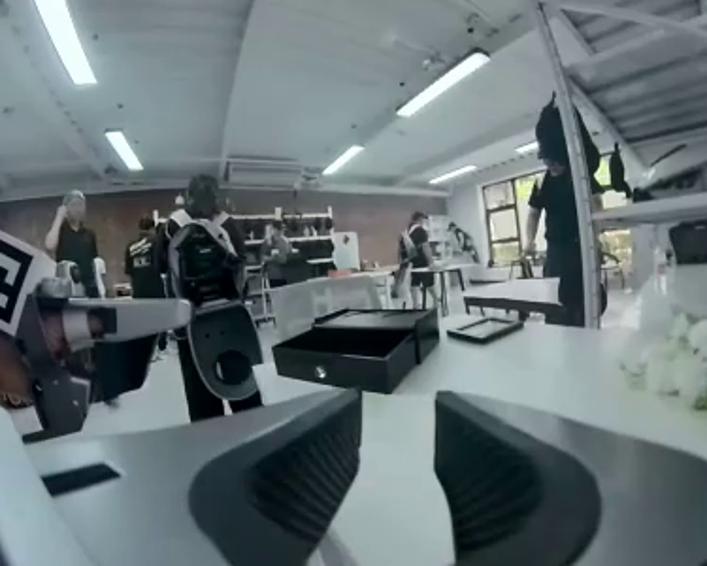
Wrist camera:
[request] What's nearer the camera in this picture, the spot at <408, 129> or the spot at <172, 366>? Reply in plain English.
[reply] The spot at <172, 366>.
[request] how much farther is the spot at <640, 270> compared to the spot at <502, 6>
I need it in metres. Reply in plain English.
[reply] 1.94 meters.
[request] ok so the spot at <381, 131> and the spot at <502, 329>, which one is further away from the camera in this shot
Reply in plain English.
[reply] The more distant is the spot at <381, 131>.
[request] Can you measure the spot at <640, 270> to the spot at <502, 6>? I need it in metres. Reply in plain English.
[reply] roughly 4.74 meters
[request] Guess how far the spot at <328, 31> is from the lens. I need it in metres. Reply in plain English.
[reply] Estimated at 1.92 meters.
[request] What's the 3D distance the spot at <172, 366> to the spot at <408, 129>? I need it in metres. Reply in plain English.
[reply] Looks like 4.53 meters.
